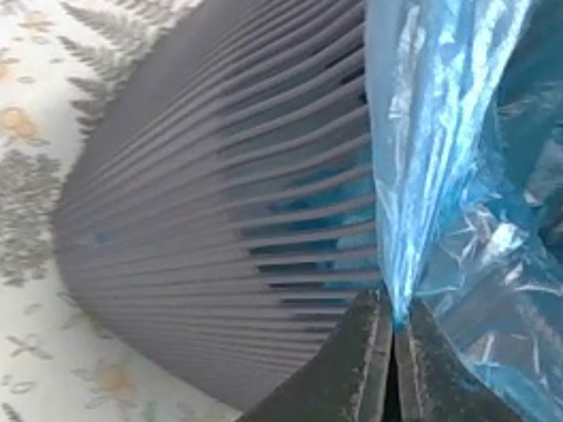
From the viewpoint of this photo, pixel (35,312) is 40.8 centimetres away.
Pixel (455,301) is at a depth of 16.1 centimetres.
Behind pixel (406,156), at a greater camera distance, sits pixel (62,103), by 28.3 centimetres.
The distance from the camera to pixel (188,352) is 36.0 centimetres.
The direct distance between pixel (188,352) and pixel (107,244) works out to 5.7 centimetres.
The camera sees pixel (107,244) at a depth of 34.6 centimetres.
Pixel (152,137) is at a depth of 29.9 centimetres.
